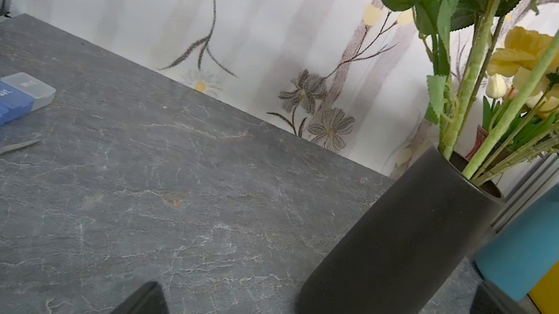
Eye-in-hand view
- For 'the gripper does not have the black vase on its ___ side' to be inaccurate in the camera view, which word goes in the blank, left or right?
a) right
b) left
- a
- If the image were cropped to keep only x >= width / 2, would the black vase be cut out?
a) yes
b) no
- b
